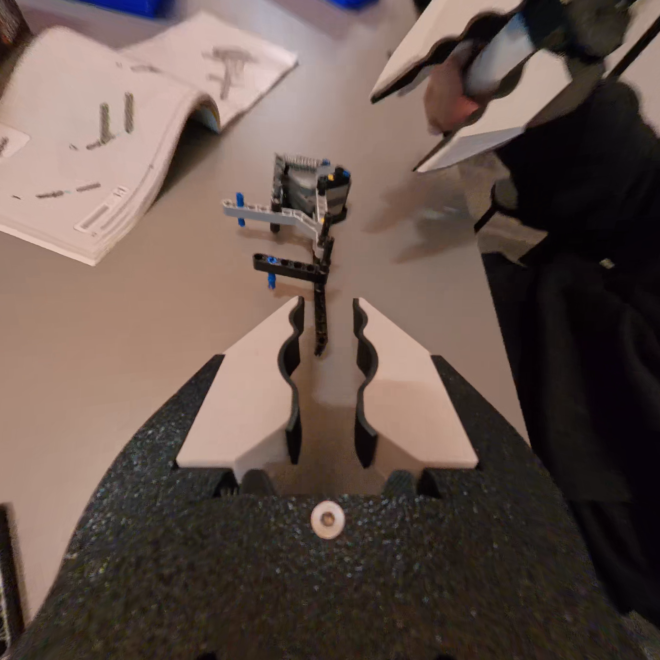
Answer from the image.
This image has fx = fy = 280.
Question: Can you tell me whether the smooth desk @ column 107, row 339 or pixel column 568, row 455 is closer to the camera?
Answer: The smooth desk @ column 107, row 339

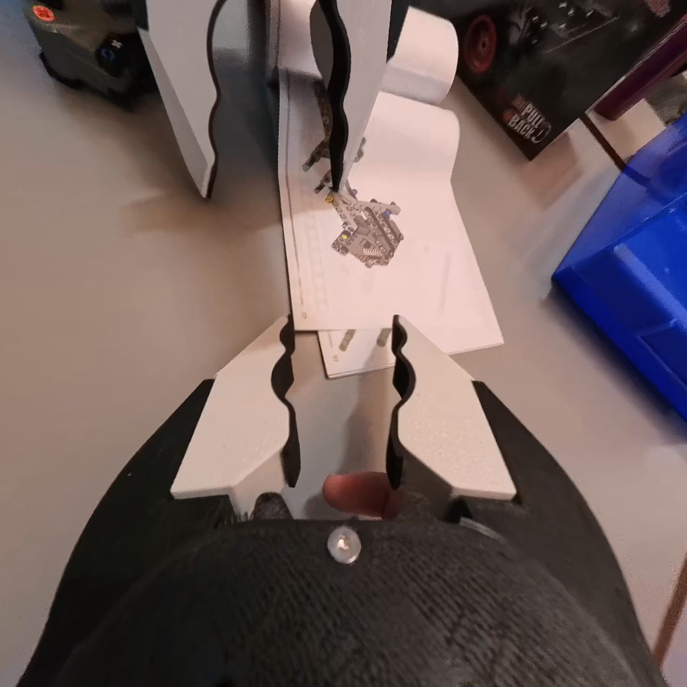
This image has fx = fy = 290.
Question: Can you tell me whether the blue bin @ column 632, row 267 or the black box @ column 550, row 59 is closer to the camera?
Answer: The blue bin

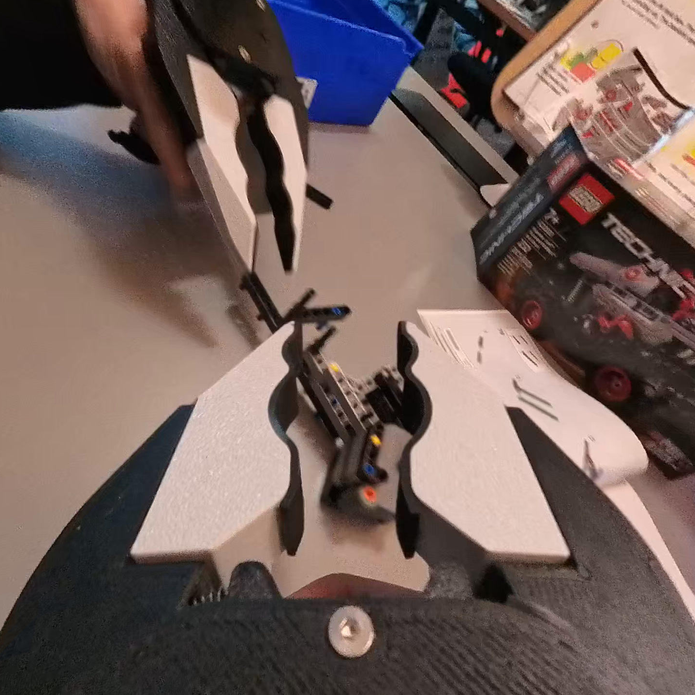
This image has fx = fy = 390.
Question: Can you tell me whether pixel column 617, row 288 or the model @ column 348, row 419 is closer to the camera?
Answer: The model @ column 348, row 419

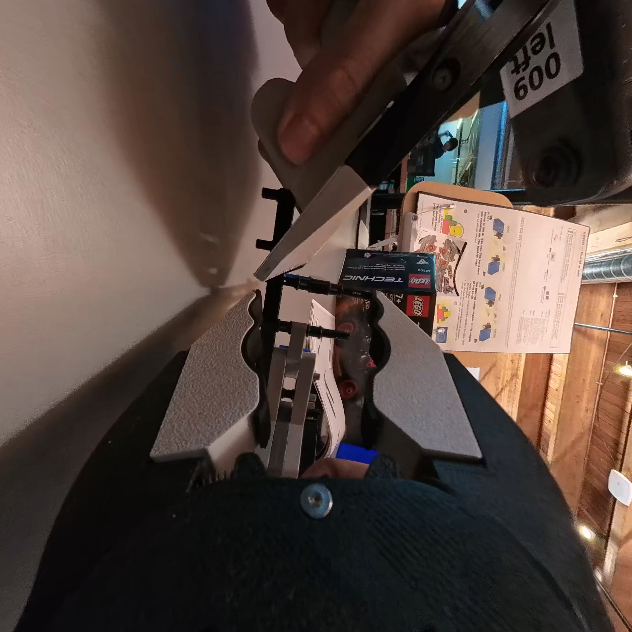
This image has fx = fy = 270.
Question: Can you tell me whether the axle @ column 318, row 285 or the dark set box @ column 386, row 284 is closer to the camera?
Answer: The axle

